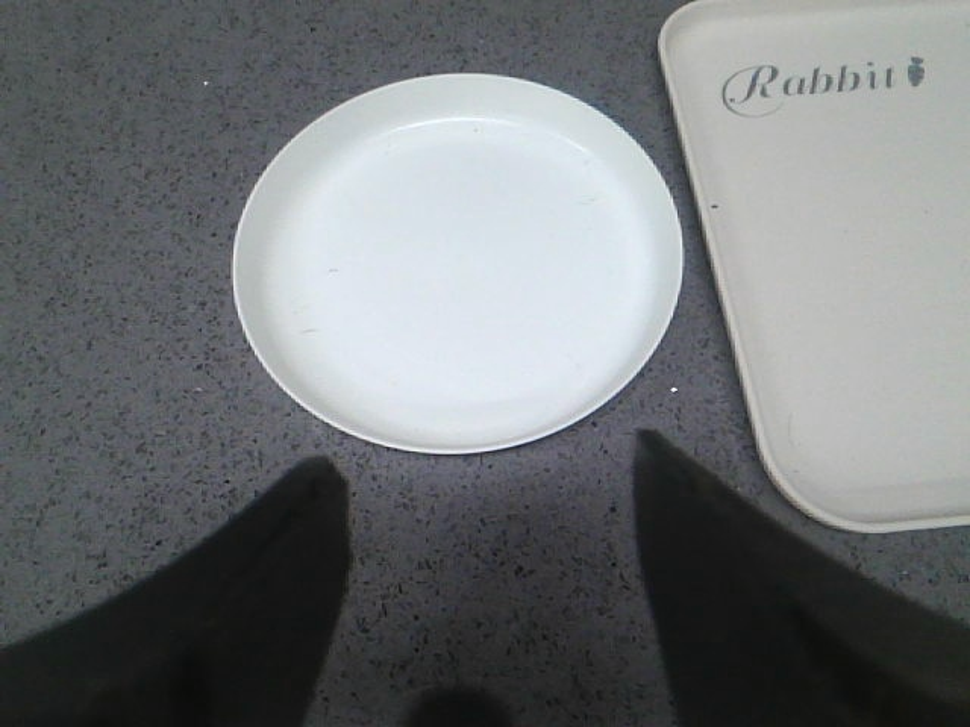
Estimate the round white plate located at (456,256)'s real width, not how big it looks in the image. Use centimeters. approximately 18.5cm
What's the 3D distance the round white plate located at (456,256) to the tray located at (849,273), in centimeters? approximately 16.6cm
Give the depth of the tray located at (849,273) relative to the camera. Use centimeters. approximately 31.5cm
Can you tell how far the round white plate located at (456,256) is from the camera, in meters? approximately 0.328m
